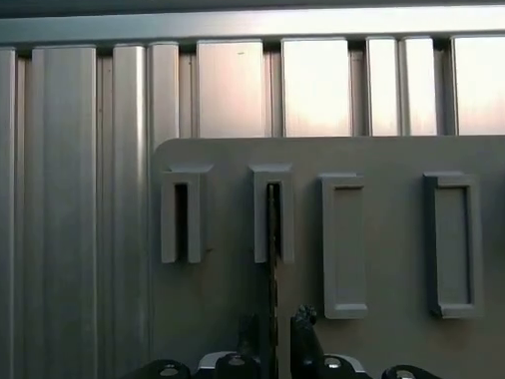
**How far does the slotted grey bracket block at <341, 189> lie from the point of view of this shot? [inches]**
About 6.7 inches from the camera.

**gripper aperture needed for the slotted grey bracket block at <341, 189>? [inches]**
Around 0.7 inches, I'd say.

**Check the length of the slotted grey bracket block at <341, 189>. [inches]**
Around 2.4 inches, longest side.

